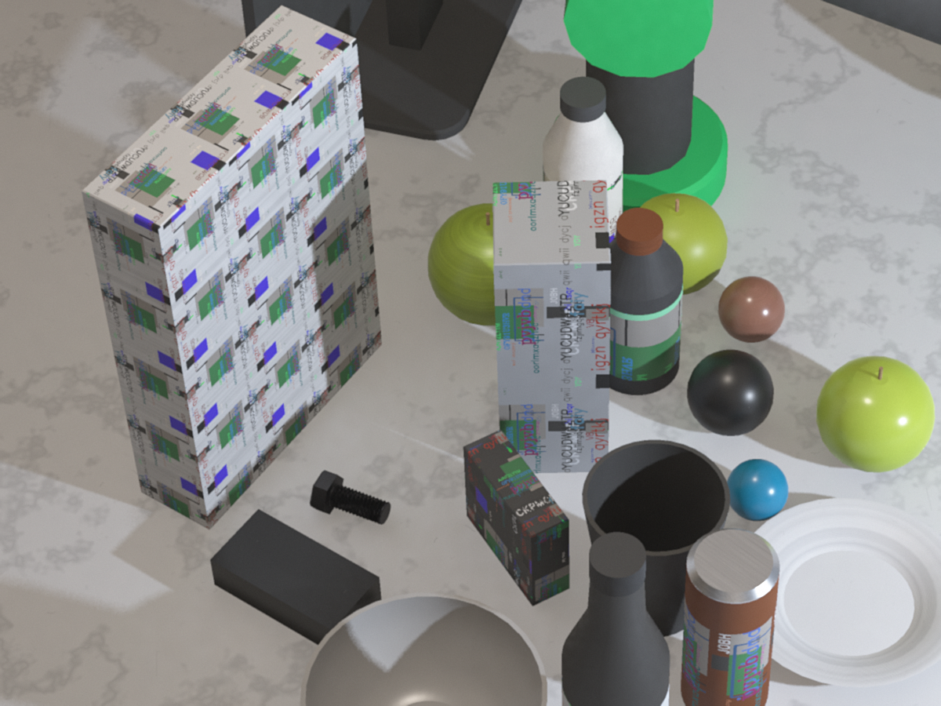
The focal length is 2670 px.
**How far off is the box seen at (517, 517) from whoever took this picture?**
1.63 m

**What's the actual width across the ball seen at (757, 489)?**
0.04 m

**Need the farther of the bottle seen at (615, 635) and the ball seen at (757, 489) from the camera.**
The ball

